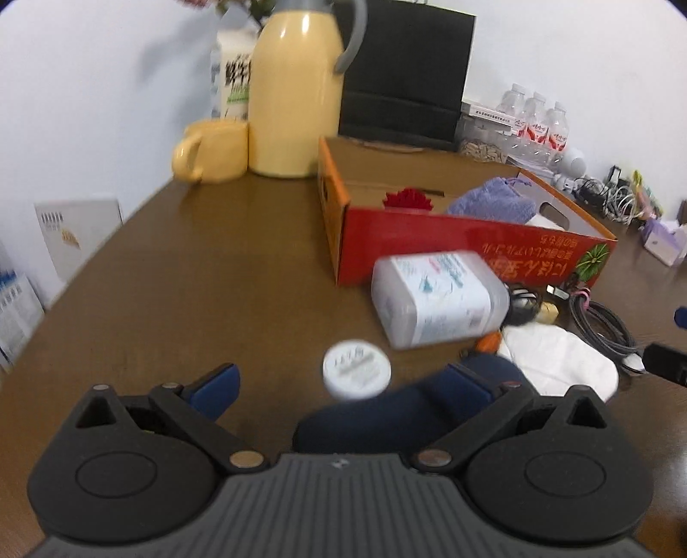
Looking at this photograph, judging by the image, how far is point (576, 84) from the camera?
20.08 inches

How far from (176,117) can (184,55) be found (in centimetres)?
15.3

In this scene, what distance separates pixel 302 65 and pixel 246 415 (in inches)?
16.07

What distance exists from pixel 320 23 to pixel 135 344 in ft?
1.421

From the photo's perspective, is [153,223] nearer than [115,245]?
No

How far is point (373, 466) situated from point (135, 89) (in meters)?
0.865

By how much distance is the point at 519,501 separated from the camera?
0.041 metres

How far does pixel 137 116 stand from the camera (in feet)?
1.920

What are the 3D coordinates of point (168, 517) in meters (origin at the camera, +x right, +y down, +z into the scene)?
(-0.030, 0.039, 0.038)

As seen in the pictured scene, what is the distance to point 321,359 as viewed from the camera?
0.659ft

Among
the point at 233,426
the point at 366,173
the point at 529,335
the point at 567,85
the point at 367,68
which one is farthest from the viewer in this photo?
the point at 567,85

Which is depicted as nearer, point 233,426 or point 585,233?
point 233,426

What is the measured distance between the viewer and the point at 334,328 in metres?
0.224

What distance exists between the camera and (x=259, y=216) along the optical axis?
0.344 m

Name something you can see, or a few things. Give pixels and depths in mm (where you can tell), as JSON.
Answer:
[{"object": "yellow thermos", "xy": [296, 95], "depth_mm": 373}, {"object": "dark blue pouch", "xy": [399, 416]}, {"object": "clear plastic bottle", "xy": [433, 296]}, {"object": "small white round jar", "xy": [356, 370], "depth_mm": 184}, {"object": "black paper bag", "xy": [407, 72], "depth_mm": 469}, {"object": "yellow mug", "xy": [212, 150], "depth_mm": 388}]

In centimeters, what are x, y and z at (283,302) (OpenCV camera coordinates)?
(-4.4, 1.2, 23.9)

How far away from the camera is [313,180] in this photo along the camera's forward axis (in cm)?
44.3

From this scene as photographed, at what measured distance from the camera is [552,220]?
378mm
